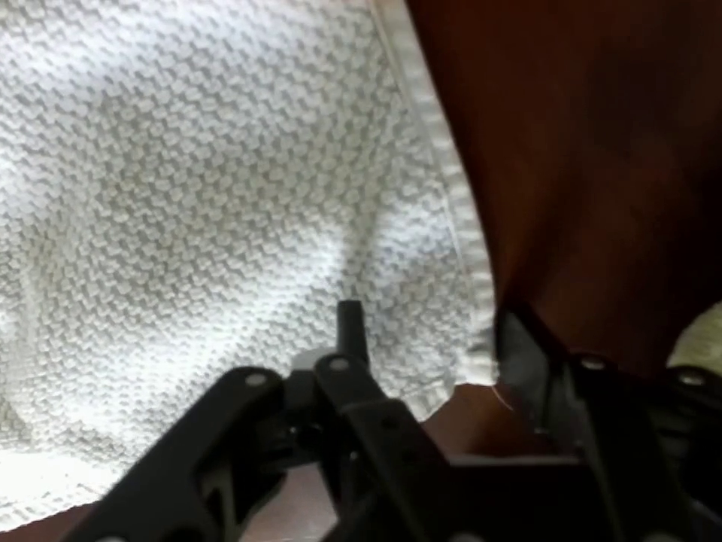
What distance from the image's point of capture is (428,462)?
0.286ft

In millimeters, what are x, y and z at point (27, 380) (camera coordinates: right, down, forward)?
(-117, 39, 188)

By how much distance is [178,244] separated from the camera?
16.1cm

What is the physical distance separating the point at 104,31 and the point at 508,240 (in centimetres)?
12.1

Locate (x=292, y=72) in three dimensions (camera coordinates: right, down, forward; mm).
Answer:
(-18, -50, 139)

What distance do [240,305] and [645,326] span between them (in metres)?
0.122

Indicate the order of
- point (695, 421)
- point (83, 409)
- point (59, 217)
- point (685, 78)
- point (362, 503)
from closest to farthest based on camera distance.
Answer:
1. point (362, 503)
2. point (695, 421)
3. point (685, 78)
4. point (59, 217)
5. point (83, 409)

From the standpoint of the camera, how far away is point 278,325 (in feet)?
0.564

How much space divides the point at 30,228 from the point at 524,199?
0.484 ft

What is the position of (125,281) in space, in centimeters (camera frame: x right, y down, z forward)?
(-7.3, 0.3, 16.7)

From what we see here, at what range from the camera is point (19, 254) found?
17.0cm

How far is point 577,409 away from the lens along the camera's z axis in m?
0.109

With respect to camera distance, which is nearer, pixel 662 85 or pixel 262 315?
pixel 662 85

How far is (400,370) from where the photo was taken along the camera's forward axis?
176 mm

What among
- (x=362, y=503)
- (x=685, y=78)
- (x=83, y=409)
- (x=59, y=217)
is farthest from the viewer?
(x=83, y=409)

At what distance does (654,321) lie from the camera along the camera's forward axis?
168 mm

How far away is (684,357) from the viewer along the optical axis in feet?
0.477

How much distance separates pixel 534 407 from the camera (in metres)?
0.145

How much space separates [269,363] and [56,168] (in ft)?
0.284

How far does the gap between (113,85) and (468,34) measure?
92 mm

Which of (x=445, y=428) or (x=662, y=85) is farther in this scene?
(x=445, y=428)

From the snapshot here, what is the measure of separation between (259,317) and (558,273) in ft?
0.296

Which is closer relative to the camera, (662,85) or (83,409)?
(662,85)
